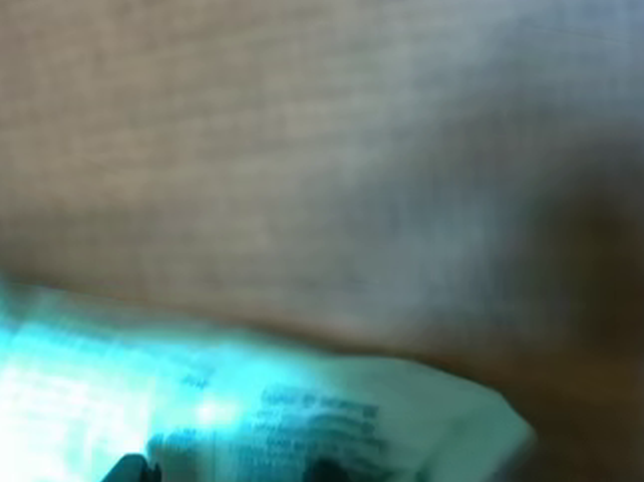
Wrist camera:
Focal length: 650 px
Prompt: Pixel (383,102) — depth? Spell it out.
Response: four inches

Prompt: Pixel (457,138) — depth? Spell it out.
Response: four inches

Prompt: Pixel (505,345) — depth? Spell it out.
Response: four inches

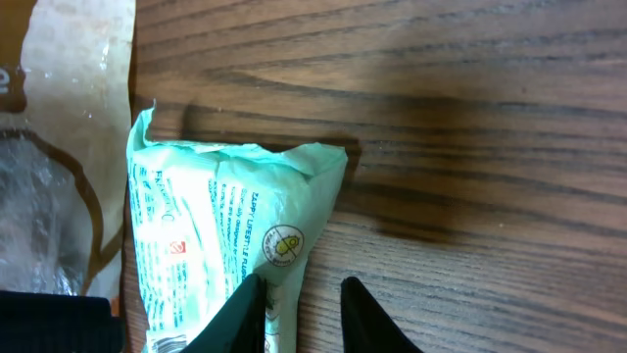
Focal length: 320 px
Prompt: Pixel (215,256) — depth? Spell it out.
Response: four inches

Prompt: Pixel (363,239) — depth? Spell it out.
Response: five inches

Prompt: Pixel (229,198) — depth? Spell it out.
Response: four inches

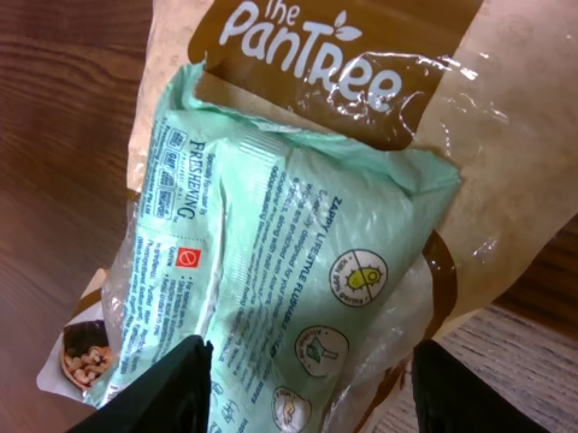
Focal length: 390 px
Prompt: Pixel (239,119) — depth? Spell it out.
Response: four inches

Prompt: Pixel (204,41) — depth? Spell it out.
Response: five inches

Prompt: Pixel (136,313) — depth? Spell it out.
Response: four inches

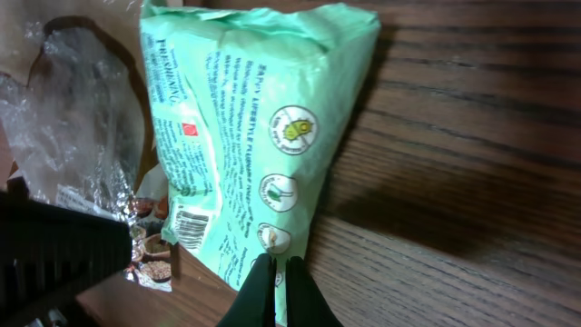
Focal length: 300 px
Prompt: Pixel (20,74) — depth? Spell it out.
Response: six inches

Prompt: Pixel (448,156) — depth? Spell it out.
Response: three inches

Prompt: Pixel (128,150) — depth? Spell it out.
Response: six inches

